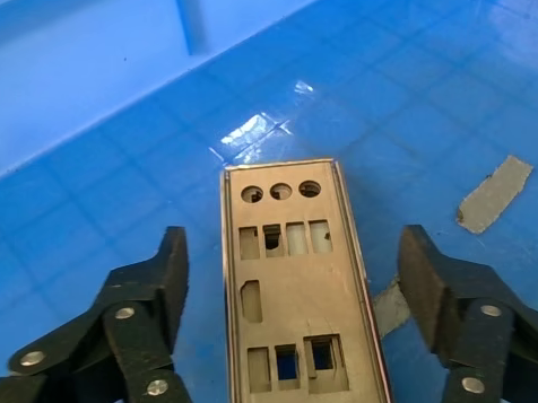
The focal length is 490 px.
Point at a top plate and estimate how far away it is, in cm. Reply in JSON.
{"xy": [294, 308], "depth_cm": 16.8}
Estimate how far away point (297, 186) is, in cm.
19.8
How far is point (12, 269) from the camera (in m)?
0.20
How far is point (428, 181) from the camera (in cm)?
21.8
